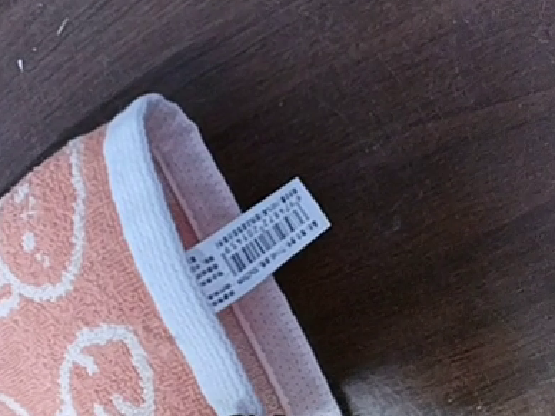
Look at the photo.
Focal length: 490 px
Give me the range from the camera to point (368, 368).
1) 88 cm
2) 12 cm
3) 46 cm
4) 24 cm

2) 12 cm

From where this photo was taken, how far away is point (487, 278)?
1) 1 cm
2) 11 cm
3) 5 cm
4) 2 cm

2) 11 cm

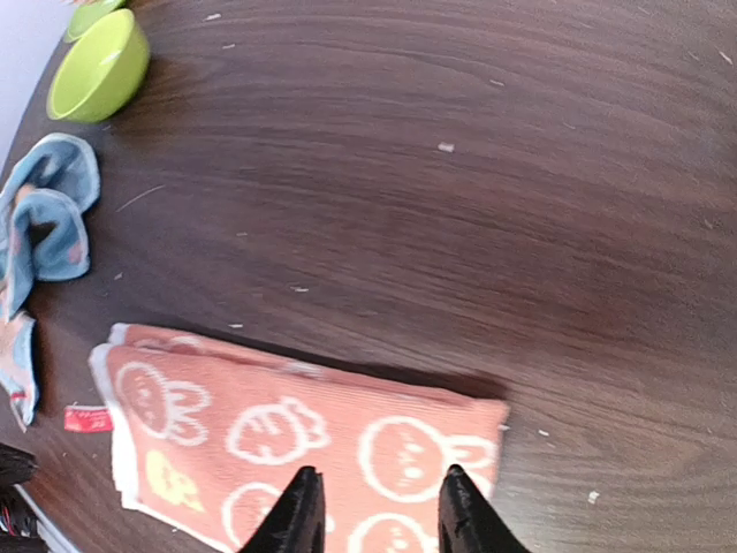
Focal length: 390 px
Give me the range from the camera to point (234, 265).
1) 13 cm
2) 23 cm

2) 23 cm

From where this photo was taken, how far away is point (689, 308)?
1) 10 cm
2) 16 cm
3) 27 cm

2) 16 cm

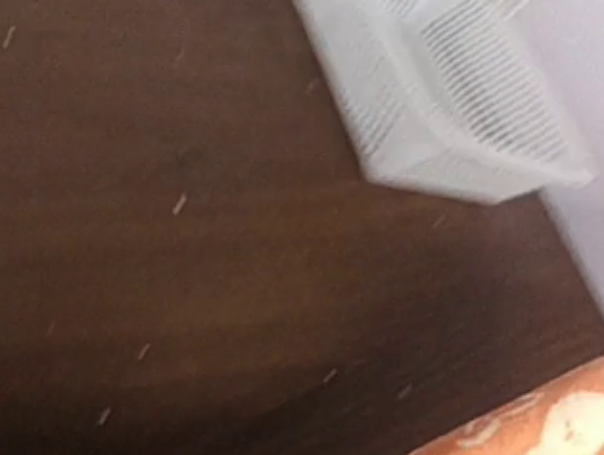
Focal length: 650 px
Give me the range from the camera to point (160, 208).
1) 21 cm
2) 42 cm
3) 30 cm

2) 42 cm

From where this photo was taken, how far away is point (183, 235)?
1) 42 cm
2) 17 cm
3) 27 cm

1) 42 cm

